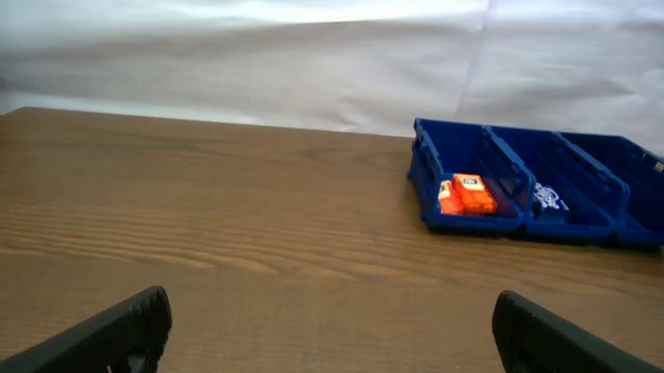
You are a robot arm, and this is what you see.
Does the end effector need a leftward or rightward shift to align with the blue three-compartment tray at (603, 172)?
Right
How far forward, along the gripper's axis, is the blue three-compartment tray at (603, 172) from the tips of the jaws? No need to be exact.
29 centimeters
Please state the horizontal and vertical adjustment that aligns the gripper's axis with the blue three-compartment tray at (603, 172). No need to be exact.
30 centimeters to the right, then 8 centimeters down
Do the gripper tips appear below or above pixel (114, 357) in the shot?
Above
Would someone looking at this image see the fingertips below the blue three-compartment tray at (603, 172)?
Yes
